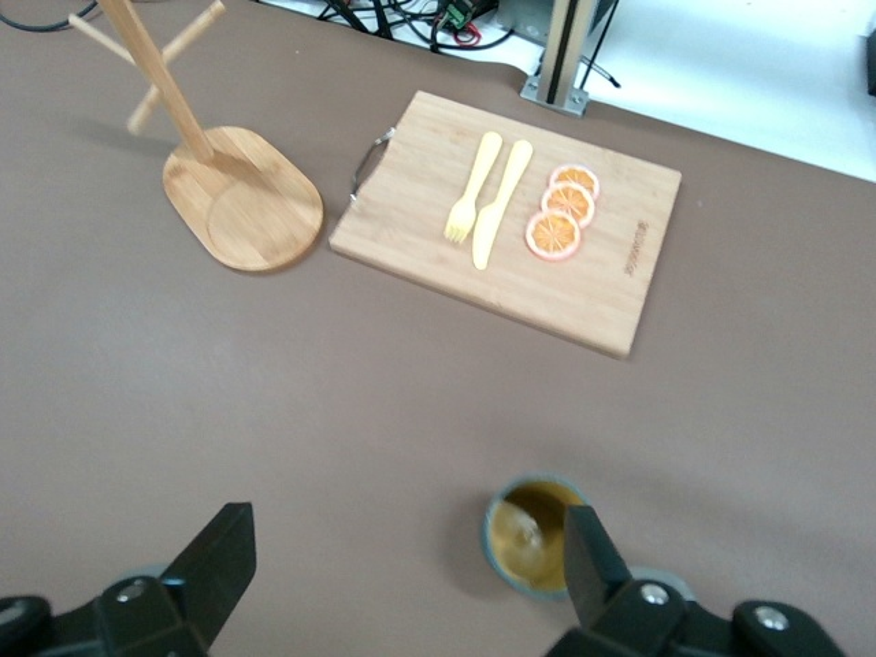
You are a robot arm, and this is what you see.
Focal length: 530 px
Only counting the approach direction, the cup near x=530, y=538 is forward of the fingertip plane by 11.3in.
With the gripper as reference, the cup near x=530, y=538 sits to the right.
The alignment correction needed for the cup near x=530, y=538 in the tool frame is 3.4in right and 5.6in down.
